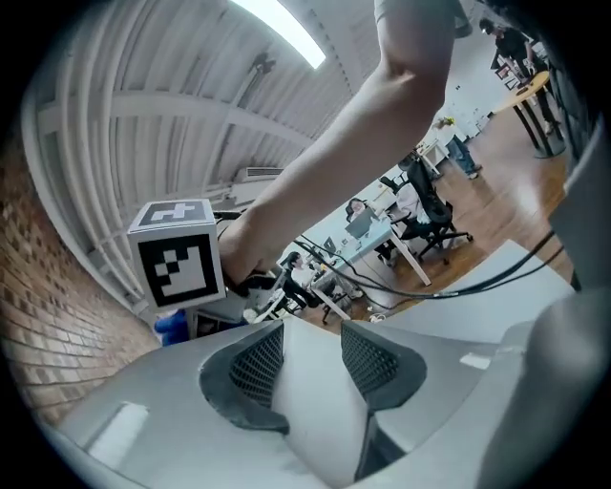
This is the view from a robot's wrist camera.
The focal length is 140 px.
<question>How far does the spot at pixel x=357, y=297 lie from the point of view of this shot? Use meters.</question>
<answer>2.165m</answer>
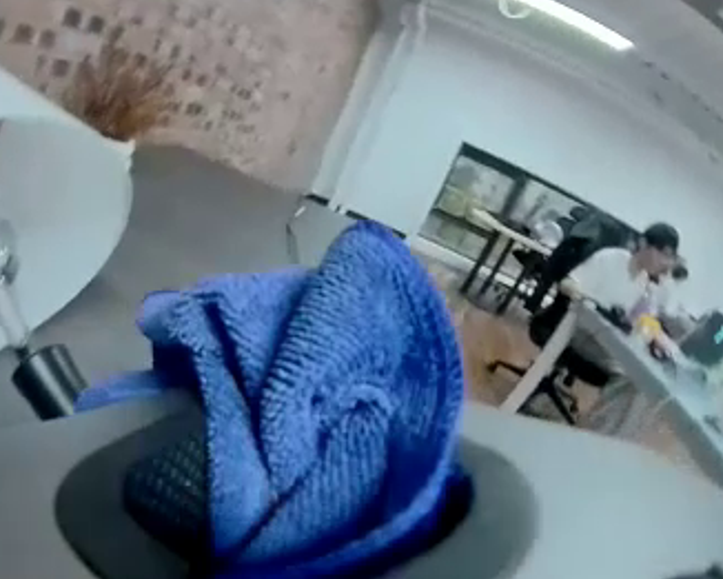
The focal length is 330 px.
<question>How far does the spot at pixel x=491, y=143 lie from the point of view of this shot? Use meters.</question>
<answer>3.477m</answer>
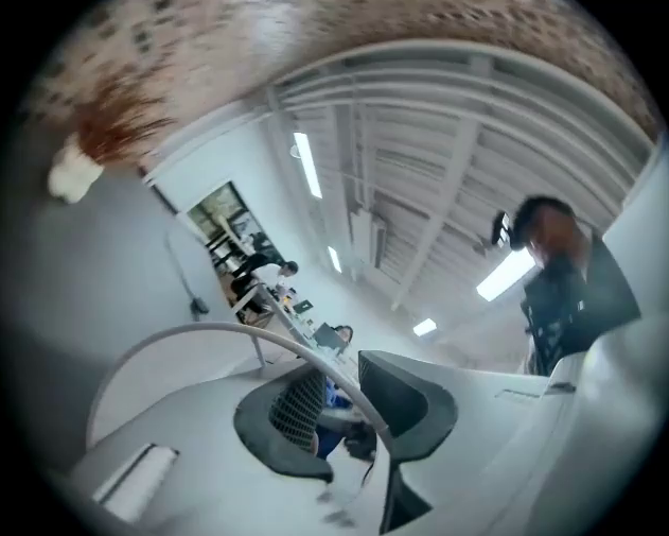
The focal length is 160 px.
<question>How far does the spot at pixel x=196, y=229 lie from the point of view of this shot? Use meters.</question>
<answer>2.994m</answer>
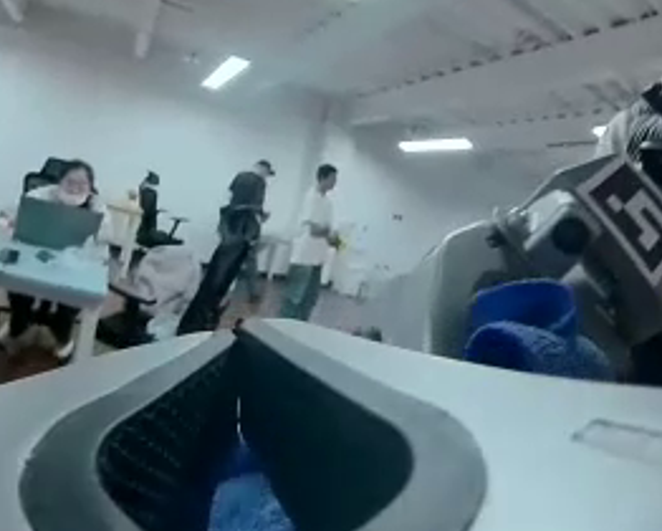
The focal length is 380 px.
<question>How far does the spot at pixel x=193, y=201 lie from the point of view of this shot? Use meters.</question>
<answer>4.552m</answer>
